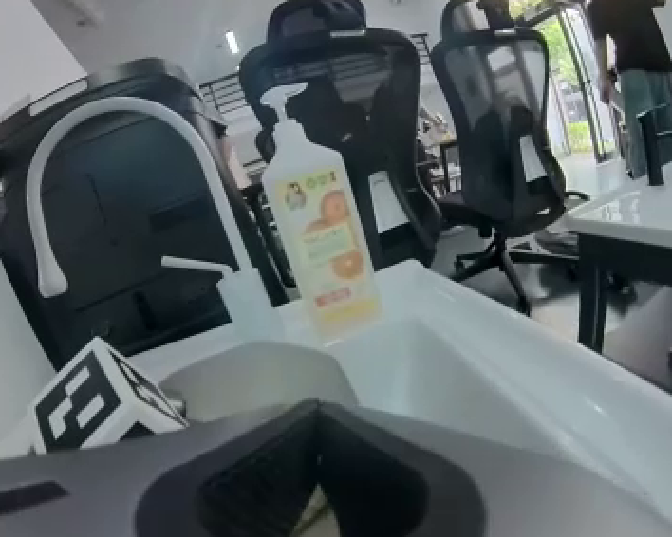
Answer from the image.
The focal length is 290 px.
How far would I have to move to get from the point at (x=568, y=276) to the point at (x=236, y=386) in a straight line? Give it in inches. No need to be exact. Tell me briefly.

That's roughly 55 inches.

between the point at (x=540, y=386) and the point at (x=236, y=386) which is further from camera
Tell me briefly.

The point at (x=236, y=386), it's more distant.

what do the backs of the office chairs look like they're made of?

black mesh with plastic frames

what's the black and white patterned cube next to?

it's next to the gripper, at the lower left in front of the sink.

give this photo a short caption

gripper at a sink in an office

